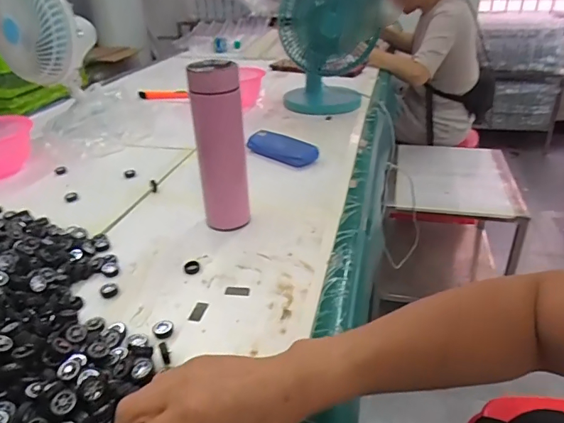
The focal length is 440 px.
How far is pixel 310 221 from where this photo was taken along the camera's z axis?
0.639m

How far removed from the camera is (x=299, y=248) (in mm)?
573

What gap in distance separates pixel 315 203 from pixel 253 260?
178mm

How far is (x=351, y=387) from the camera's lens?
0.329 metres

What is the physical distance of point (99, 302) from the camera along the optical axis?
489 mm

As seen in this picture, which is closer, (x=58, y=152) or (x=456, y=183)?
(x=58, y=152)

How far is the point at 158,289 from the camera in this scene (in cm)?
50.8

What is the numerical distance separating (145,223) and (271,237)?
19.1cm

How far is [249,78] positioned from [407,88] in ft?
2.306

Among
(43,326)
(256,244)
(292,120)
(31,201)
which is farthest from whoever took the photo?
(292,120)

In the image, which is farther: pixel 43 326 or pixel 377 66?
pixel 377 66

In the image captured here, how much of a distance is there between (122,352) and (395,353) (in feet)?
0.820

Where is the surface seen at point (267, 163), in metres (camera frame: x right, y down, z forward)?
(-0.027, -0.088, 0.813)

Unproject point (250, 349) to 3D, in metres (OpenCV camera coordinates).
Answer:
(-0.031, 0.134, 0.429)

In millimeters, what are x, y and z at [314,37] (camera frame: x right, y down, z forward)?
(72, -386, 980)

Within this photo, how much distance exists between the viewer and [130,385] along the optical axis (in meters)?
0.364

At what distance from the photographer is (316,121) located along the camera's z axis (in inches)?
39.66

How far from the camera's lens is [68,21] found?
875 mm

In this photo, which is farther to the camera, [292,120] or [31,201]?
[292,120]

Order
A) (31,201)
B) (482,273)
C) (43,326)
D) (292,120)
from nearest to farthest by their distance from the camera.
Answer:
(43,326)
(31,201)
(292,120)
(482,273)

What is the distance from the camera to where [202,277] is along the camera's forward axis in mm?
524

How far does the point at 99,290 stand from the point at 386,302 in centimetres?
110.1

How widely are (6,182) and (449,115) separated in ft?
5.008
